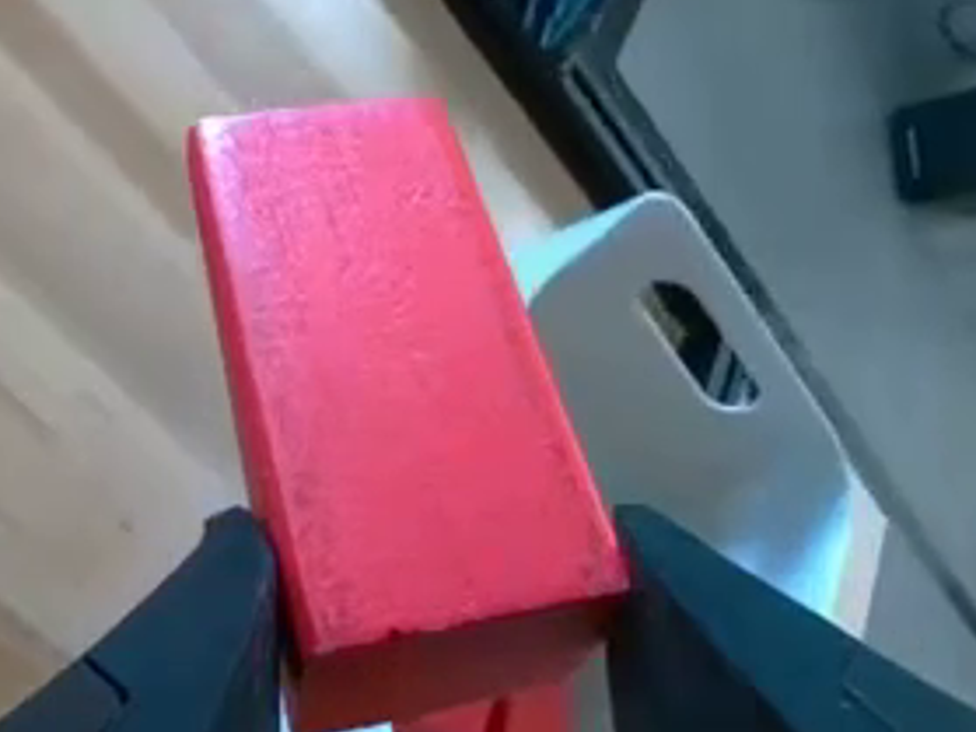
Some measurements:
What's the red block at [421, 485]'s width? about 1.2 inches
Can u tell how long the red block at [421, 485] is about 2.5 inches
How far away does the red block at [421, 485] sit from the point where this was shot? about 4.0 inches
